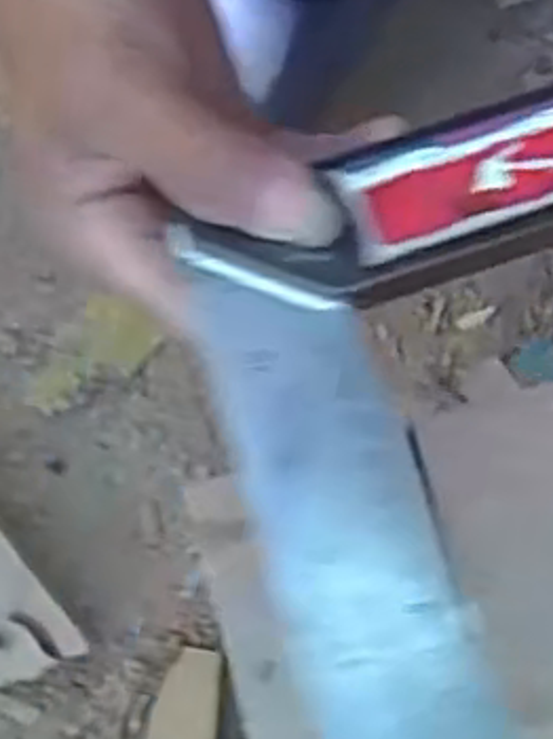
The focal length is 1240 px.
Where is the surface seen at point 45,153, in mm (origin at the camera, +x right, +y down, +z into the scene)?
(-58, -54, 317)

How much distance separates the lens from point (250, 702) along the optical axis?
0.310 m

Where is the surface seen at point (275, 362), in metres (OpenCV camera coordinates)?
(0.000, -0.002, 0.298)

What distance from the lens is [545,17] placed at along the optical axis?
0.646 m

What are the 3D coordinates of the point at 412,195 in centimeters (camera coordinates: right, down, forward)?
(3.4, -4.4, 31.5)

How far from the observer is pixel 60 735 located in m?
0.565

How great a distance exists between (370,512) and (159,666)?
0.323 m

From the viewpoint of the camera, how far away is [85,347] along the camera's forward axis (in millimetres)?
598

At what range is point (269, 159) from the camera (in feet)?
0.994

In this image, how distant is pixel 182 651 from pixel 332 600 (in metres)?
0.311

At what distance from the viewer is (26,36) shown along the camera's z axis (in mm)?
323

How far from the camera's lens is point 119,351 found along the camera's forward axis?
0.596m

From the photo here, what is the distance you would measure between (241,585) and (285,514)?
0.163 ft

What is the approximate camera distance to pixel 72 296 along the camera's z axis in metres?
0.600

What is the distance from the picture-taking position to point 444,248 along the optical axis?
1.010ft
